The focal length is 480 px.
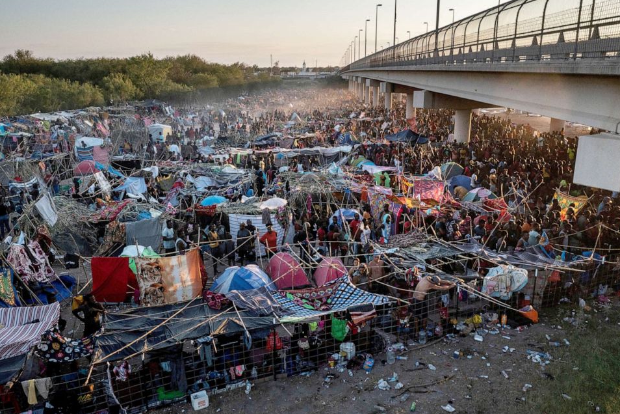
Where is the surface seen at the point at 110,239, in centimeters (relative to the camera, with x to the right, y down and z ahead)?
(-535, 86, 1290)

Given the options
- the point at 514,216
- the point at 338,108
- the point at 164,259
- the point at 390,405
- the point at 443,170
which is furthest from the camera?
the point at 338,108

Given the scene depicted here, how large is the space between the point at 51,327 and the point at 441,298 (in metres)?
6.91

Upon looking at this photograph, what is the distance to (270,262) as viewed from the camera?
10.3 meters

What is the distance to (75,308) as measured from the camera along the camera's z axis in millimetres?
8423

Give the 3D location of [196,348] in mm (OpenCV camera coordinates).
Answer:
(-2021, 2520, 8545)

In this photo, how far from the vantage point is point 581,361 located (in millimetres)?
8346

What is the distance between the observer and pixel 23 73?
7243cm

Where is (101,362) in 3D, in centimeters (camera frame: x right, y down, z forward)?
(-299, 222, 688)

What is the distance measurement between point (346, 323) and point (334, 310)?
30.2 inches

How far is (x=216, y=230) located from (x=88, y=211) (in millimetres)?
4174

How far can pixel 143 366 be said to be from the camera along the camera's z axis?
7594 millimetres

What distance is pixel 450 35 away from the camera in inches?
946

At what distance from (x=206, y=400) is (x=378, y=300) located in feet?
10.7

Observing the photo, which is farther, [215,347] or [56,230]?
[56,230]

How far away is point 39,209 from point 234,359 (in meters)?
8.33

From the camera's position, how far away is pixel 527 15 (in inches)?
566

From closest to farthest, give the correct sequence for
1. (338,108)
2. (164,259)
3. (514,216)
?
(164,259) < (514,216) < (338,108)

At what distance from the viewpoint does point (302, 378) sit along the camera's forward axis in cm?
834

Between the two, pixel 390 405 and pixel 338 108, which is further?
pixel 338 108

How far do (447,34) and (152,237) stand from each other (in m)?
18.9

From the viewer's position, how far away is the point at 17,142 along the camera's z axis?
2777cm

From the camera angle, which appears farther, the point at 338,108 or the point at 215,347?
the point at 338,108
